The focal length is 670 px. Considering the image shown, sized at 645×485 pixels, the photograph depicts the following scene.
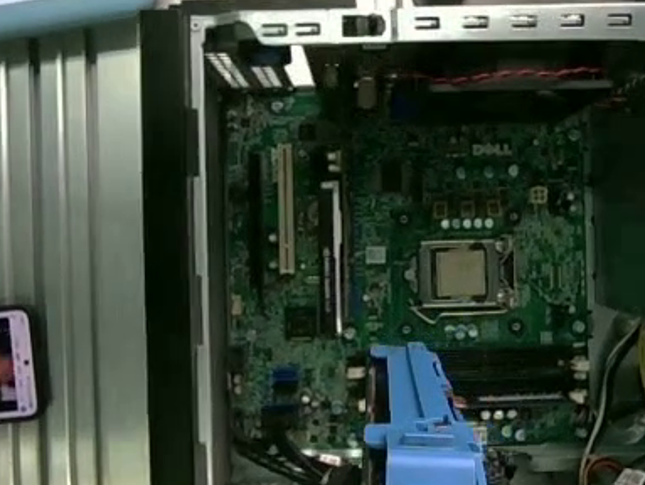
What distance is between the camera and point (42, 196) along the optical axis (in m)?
0.482

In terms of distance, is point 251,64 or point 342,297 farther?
point 342,297

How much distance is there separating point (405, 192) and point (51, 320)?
10.32 inches

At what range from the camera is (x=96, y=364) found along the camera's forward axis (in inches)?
18.90

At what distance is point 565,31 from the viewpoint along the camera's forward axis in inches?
11.44

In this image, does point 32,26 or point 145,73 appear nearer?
point 145,73

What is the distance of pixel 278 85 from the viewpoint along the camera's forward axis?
439mm

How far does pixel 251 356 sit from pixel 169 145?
0.195 meters

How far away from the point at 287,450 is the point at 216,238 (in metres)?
0.132

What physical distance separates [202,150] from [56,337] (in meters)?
0.244

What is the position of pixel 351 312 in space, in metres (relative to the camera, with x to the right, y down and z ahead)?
(0.020, 0.047, 0.451)

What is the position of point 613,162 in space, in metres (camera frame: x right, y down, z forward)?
(0.185, -0.051, 0.410)

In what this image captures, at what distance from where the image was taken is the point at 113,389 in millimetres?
479

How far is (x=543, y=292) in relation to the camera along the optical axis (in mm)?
444

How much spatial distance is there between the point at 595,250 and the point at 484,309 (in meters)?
0.088

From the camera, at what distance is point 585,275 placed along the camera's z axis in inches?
17.42

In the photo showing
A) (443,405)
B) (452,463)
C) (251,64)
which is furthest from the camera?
(251,64)

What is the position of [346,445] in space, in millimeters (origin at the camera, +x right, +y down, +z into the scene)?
(16, 136, 448)

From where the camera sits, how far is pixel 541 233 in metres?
0.443

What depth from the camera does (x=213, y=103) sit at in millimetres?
374

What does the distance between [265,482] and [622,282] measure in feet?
0.882

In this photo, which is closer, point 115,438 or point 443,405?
point 443,405

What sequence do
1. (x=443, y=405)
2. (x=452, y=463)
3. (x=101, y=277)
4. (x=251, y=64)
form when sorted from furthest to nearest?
(x=101, y=277) → (x=251, y=64) → (x=443, y=405) → (x=452, y=463)
